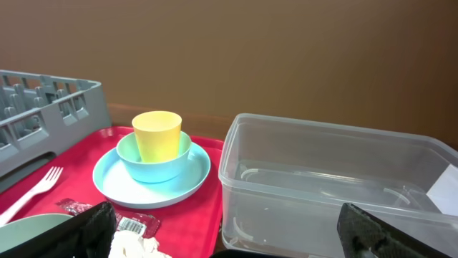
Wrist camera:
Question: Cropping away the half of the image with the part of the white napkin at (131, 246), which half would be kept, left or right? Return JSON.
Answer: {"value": "right"}

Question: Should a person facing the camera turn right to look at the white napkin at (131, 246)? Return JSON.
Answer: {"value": "yes"}

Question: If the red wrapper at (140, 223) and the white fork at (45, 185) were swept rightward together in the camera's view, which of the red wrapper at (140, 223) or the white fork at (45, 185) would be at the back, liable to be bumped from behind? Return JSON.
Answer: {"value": "the white fork"}

